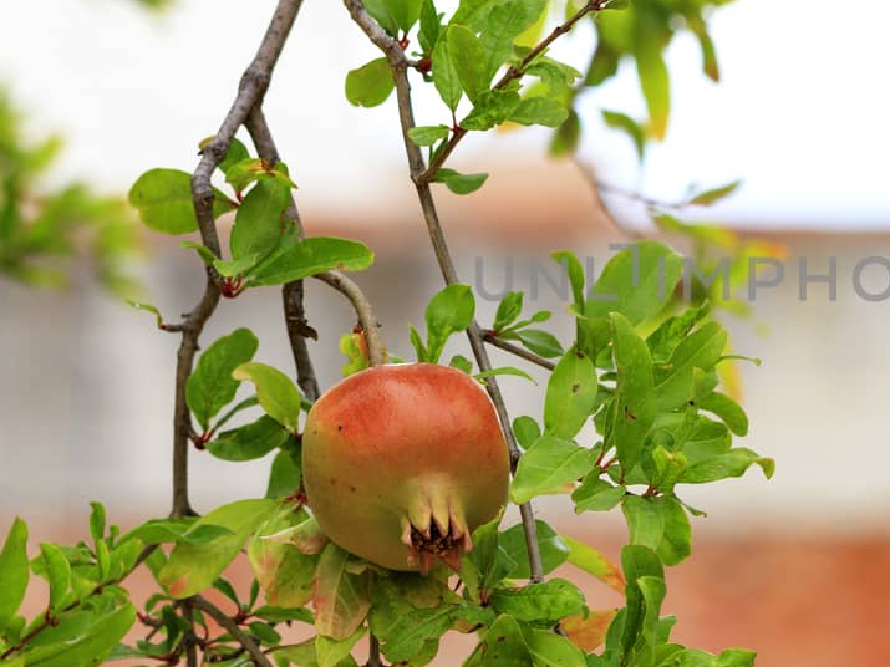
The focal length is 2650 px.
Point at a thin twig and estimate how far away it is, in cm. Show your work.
Position in the image: (298, 286)
Endpoints: (258, 103), (314, 398)
Span in pixels = sqrt((314 - 258)^2 + (398 - 103)^2) = 300 px
Physical span: about 10.1 cm
Distance = focal length * physical span / span in pixels = 2650 * 10.1 / 300 = 89.2 cm
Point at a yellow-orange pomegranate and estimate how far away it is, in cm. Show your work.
Position in the image: (405, 464)
Endpoints: (301, 475), (507, 452)
Span in pixels = sqrt((507 - 301)^2 + (475 - 452)^2) = 207 px
Physical span: about 6.6 cm
Distance = focal length * physical span / span in pixels = 2650 * 6.6 / 207 = 84.5 cm
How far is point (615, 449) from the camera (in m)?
0.880
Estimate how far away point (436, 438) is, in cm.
84.8
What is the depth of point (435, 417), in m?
0.853
